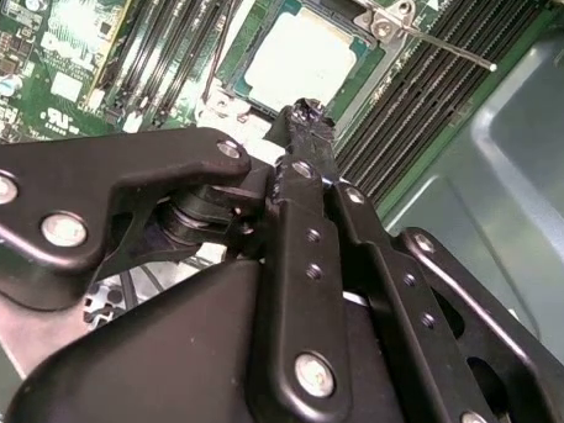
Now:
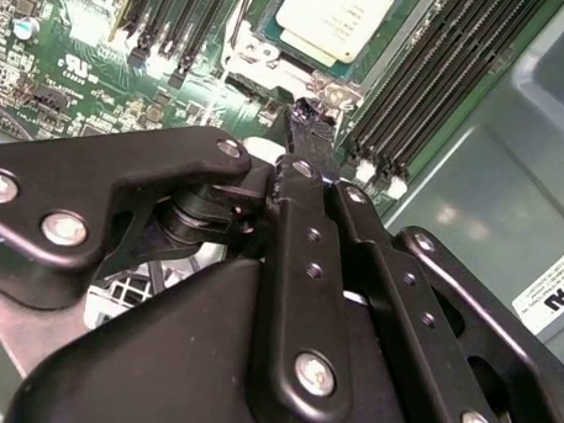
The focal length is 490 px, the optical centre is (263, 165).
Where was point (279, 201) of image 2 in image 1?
on the gripper
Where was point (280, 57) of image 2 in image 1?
[250, 112]
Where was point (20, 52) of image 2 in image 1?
[4, 105]
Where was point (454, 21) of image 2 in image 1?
[414, 79]
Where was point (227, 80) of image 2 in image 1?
hidden
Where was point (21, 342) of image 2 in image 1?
on the gripper
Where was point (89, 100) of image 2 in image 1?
hidden
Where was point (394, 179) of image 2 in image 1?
hidden
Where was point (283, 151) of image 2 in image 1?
moved
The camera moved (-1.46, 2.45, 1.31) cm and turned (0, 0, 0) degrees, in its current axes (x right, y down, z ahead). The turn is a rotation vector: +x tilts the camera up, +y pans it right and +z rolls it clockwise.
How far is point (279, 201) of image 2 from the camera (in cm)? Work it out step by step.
Match in image 1: it moves with the camera, so can't triangulate
Depth by eye ≈ 10.7 cm
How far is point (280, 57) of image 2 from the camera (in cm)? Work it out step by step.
Match in image 1: (250, 112)
Lens distortion: small
Corrected for the turn = (250, 112) rotated by (0, 0, 0) degrees = (250, 112)
Parallax in y = 112 − 57 = 55 px
Pixels from centre = 112 − 165 = -53 px
Depth = (focal length × move down − pixels from centre × move ahead) / parallax = (490 × 2.45 − (-53) × 1.31) / 55 = (1200.5 − (-69.43)) / 55 = 1269.93 / 55 = 23.1 cm
